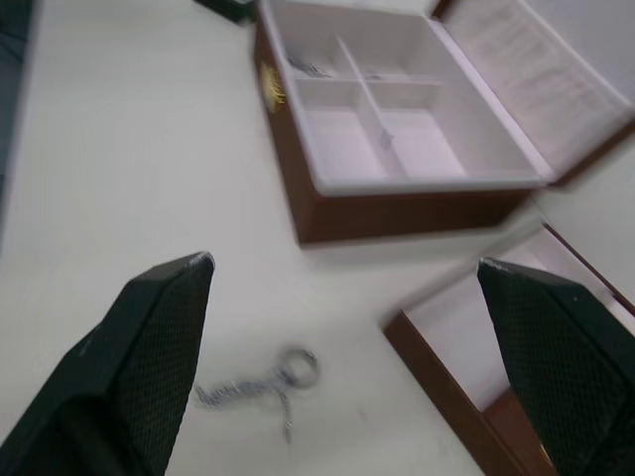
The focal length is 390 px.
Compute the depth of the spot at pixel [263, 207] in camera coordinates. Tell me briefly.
I'd say 27.3cm.
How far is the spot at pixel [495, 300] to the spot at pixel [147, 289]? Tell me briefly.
It's about 7.9cm.
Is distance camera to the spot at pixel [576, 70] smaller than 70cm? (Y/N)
Y
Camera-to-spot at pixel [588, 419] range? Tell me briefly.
Looks like 6.5cm.
